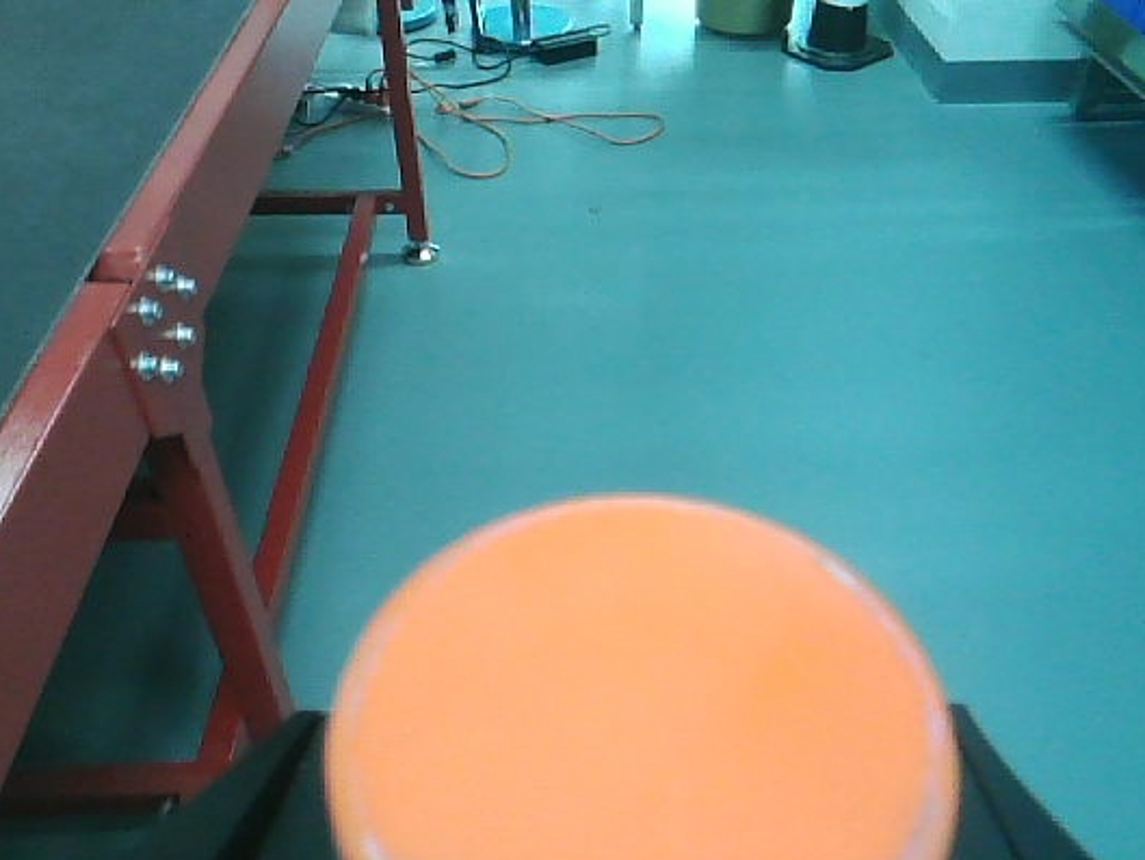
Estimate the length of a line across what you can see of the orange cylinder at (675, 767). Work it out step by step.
Physical size ≈ 4.9 cm
Edge pixels: (325, 767), (959, 767)
Apparent size = 959 - 325 = 634 px
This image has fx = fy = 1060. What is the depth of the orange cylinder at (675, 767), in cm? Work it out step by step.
Depth = focal length · physical size / apparent size = 1060 · 4.9 / 634 = 8.2 cm
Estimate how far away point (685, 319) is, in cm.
203.9
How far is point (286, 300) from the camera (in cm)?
209.2
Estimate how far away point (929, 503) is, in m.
1.67
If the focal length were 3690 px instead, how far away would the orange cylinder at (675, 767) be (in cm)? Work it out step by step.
Depth = focal length · physical size / apparent size = 3690 · 4.9 / 634 = 28.5 cm
